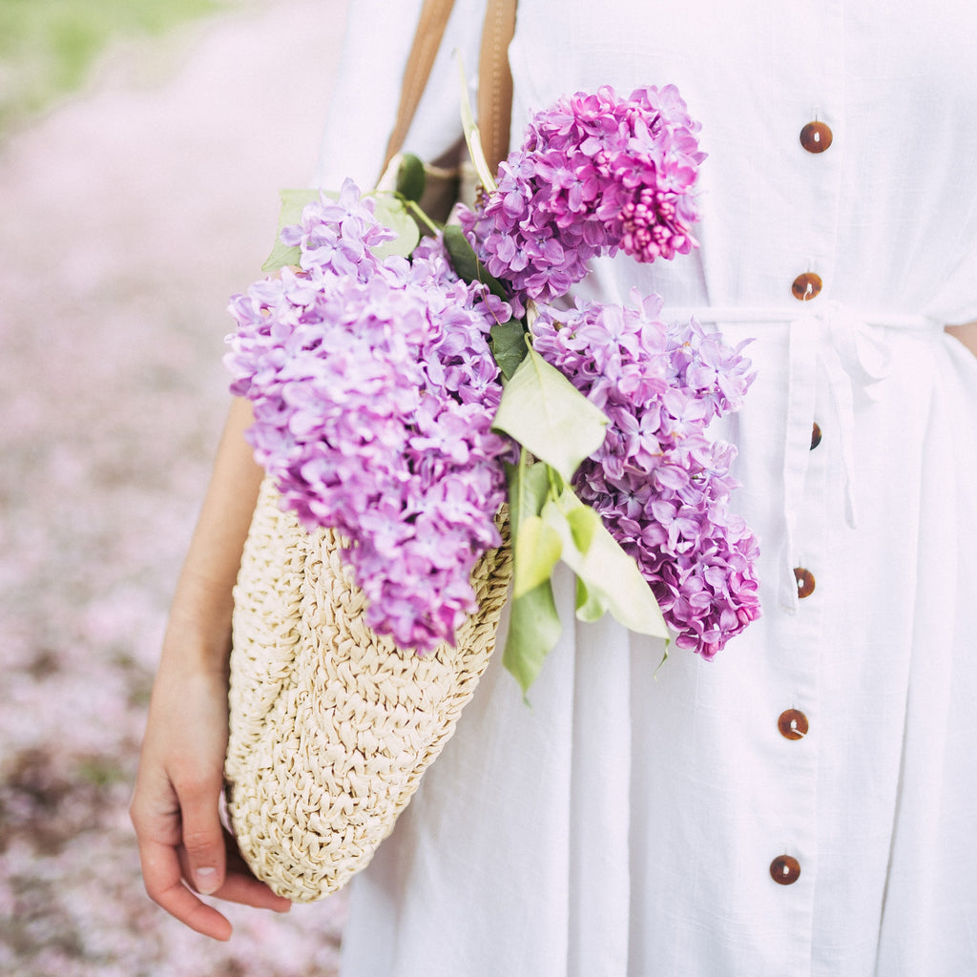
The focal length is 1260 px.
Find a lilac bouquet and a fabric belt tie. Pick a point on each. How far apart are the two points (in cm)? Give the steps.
Lilac bouquet: pixel (510, 389), depth ≈ 61.4 cm
Fabric belt tie: pixel (845, 383), depth ≈ 72.7 cm
Gap across the image ≈ 19.6 cm
Depth gap = 72.7 − 61.4 = 11.3 cm
Distance = √(gap across the image² + depth gap²) = √(19.6² + 11.3²) = 22.6 cm
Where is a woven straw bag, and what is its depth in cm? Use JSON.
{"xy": [333, 704], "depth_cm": 67.7}
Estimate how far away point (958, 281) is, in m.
0.759
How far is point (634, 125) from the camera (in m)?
0.612
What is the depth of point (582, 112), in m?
0.618
